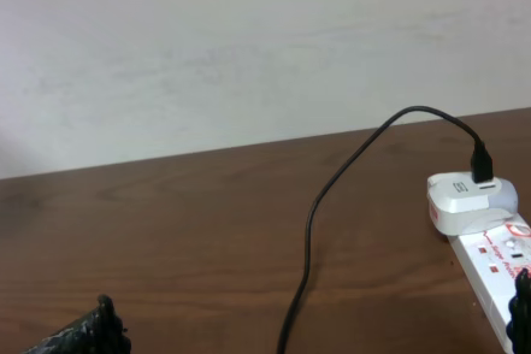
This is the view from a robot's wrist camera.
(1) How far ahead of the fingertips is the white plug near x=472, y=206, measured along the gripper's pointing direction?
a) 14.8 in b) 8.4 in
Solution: b)
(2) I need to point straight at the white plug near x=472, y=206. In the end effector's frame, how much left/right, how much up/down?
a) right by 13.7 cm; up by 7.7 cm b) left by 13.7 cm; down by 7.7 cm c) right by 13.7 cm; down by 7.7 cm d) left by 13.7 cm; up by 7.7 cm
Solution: c)
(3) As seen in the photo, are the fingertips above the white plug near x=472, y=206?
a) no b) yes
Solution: a)
